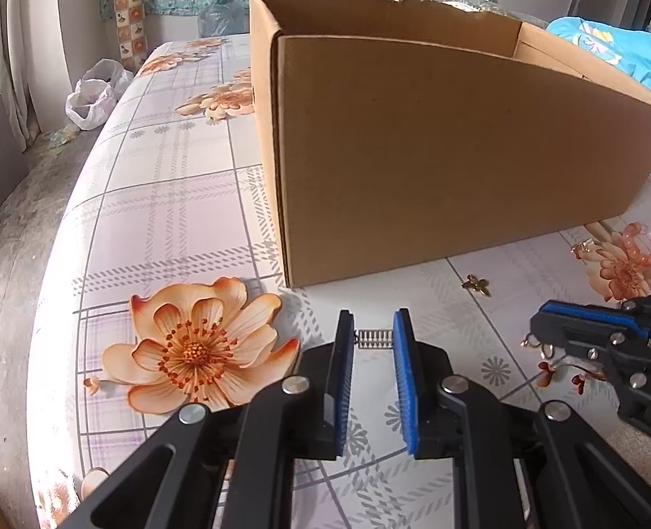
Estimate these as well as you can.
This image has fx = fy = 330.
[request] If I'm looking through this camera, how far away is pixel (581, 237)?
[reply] about 188 millimeters
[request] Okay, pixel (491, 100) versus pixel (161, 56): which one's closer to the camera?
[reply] pixel (491, 100)
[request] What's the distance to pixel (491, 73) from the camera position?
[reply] about 86 millimeters
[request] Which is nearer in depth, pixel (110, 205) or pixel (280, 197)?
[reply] pixel (280, 197)
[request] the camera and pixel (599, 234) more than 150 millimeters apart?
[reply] yep
